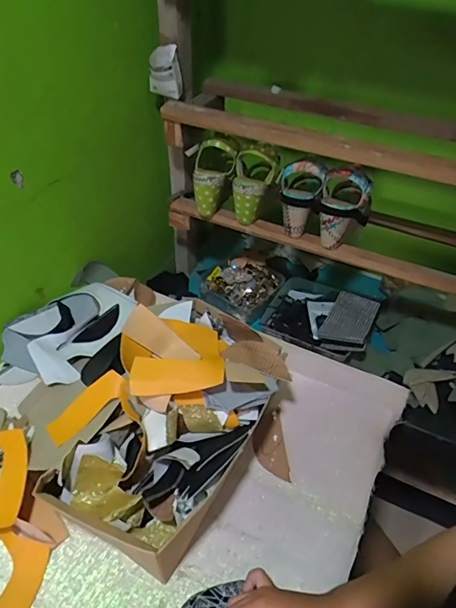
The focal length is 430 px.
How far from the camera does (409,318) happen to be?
3.171ft

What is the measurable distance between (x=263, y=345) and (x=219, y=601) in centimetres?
32.0

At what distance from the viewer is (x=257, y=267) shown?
105.5cm

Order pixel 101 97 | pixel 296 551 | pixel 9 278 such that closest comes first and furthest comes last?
pixel 296 551 < pixel 9 278 < pixel 101 97

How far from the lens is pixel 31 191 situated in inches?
26.50

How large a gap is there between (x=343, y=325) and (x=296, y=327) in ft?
0.32

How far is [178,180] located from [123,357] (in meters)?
0.53

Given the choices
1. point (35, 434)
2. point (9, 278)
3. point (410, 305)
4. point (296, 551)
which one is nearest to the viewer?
point (296, 551)

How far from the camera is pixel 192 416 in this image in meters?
0.57

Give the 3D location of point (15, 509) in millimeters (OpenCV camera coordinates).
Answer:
(-254, 246, 519)

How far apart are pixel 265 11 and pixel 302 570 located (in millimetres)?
1064

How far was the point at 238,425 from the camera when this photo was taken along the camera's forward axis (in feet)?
1.94

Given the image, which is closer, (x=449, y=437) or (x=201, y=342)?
(x=201, y=342)

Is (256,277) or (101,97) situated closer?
(101,97)

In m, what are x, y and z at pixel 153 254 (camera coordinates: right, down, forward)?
(-0.181, -0.122, 1.058)

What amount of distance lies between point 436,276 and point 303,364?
0.28 metres

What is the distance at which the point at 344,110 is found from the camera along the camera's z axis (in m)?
0.81

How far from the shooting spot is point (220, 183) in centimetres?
82.5

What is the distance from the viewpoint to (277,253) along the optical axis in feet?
3.94

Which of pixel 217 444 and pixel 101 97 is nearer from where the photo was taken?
pixel 217 444

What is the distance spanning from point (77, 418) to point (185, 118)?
1.801ft

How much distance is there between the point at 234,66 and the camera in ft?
3.62

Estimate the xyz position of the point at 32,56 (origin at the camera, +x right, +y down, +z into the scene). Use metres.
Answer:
(-0.275, -0.349, 0.612)
